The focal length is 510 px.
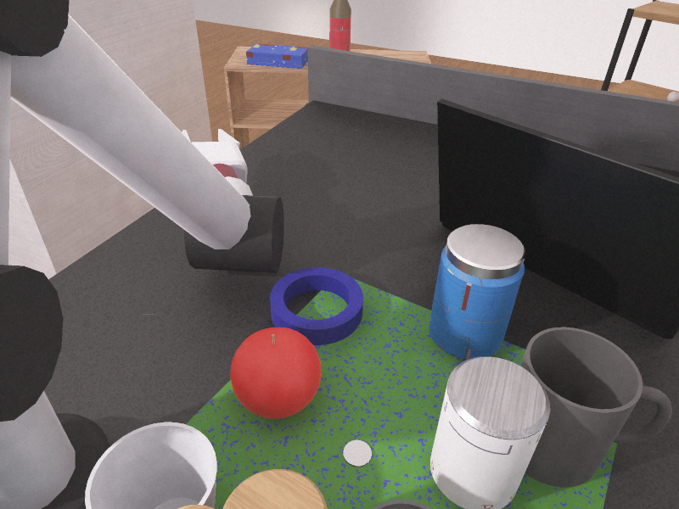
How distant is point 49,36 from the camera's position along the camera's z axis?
0.32m

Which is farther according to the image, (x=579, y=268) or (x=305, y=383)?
(x=579, y=268)

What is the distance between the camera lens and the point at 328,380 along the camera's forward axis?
0.52 meters

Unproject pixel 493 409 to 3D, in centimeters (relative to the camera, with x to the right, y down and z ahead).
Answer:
(10.9, 11.0, 36.3)

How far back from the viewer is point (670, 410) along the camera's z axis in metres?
0.41

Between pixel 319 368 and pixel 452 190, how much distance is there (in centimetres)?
33.1

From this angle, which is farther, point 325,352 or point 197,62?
point 197,62

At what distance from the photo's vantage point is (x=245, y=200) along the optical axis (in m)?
0.57

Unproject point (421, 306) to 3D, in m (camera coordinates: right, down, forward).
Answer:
(0.097, 0.062, 0.608)

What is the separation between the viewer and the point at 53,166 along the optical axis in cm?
137.0

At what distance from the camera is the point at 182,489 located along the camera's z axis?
410 millimetres

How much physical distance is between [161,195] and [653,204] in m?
0.46

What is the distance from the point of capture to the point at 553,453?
0.41m

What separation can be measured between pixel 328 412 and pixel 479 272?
0.636ft

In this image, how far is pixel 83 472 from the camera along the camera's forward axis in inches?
15.68

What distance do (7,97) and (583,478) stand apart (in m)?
0.51
